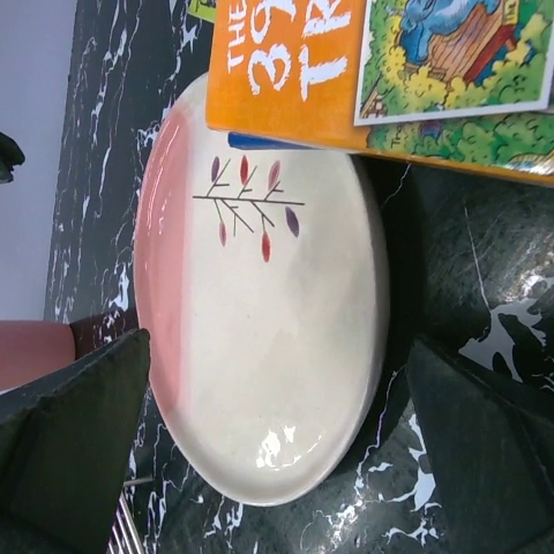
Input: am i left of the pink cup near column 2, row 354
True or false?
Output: false
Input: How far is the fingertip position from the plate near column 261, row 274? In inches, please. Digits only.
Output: 2.4
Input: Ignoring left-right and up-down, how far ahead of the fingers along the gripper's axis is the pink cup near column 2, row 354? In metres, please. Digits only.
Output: 0.151
